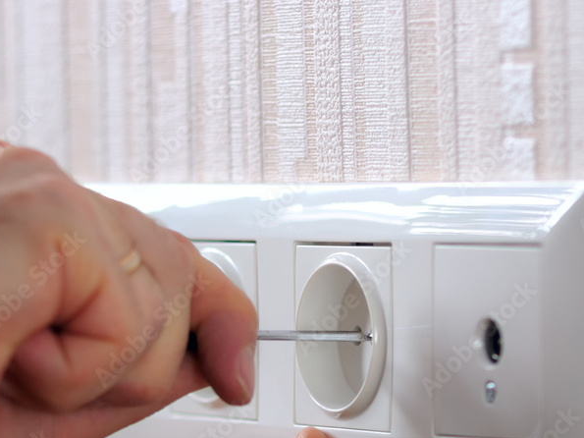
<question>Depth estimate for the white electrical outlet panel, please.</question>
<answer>about 13.6 inches</answer>
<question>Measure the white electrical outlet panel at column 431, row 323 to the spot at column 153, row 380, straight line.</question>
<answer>about 3.0 inches</answer>
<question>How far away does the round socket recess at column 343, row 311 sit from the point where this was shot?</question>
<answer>about 14.5 inches</answer>
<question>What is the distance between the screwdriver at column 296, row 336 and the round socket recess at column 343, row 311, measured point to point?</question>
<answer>about 1.0 inches</answer>
